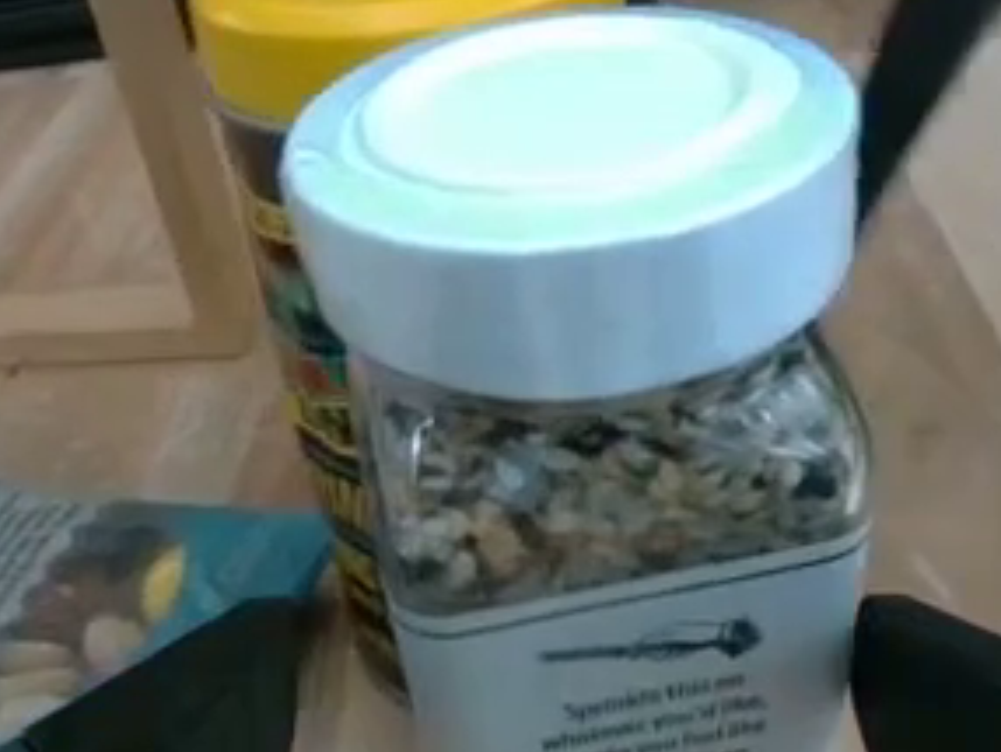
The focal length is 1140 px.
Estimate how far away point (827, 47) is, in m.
0.366
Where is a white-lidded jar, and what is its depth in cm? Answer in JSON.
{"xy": [568, 176], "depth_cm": 8.1}
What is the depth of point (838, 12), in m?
0.385
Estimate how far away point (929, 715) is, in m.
0.087
